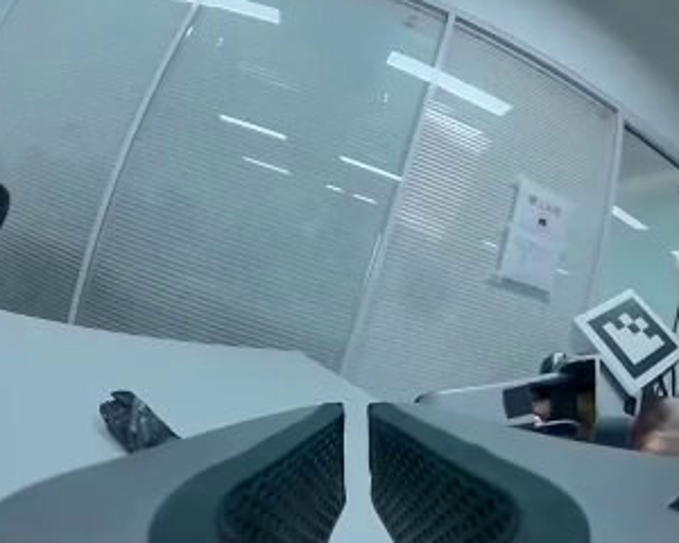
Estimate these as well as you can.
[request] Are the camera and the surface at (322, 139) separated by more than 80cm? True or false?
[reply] true
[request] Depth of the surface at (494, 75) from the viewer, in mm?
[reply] Close to 1321mm.
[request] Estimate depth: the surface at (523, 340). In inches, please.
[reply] 55.0in or so.
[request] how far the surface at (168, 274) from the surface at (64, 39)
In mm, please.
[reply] approx 1151mm
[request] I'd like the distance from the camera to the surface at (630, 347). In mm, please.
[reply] It's roughly 183mm from the lens.
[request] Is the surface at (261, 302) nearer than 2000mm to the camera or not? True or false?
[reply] true
